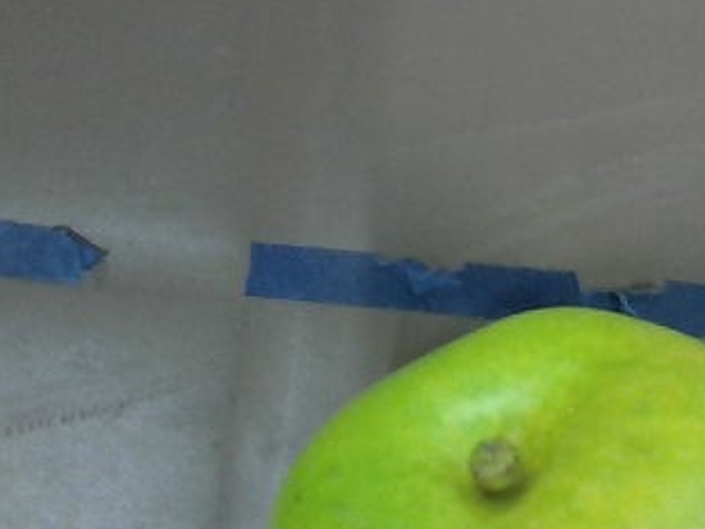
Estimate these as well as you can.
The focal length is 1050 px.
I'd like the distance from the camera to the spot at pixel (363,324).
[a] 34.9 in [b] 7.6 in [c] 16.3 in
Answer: b
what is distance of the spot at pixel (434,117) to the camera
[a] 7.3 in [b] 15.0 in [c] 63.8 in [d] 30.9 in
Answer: a
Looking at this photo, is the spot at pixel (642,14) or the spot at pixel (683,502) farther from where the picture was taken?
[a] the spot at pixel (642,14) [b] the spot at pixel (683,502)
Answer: a
